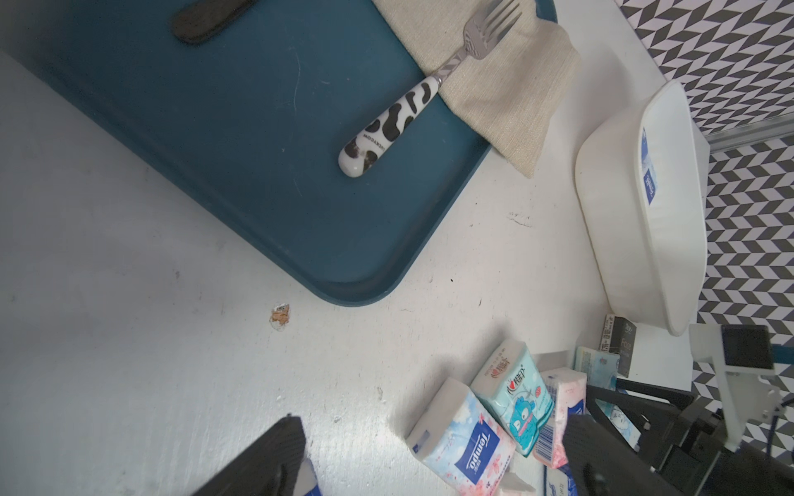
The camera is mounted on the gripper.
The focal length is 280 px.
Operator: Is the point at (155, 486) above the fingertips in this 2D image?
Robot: No.
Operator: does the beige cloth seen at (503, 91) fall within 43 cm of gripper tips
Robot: Yes.
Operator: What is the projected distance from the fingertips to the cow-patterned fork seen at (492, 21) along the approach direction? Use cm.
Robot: ~19.1 cm.
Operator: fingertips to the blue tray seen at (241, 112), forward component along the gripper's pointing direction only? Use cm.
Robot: ~8.7 cm.
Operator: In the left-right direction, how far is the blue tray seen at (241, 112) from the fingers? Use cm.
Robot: 8.4 cm to the left.
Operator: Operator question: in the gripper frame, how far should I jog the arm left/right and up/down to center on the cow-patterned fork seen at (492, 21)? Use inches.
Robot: 2.2 in to the right, 5.6 in up.
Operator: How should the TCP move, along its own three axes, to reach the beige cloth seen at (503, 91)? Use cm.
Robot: 6.6 cm to the right, 10.0 cm up, 17.7 cm forward.
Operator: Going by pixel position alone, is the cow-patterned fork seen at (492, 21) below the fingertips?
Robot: No.
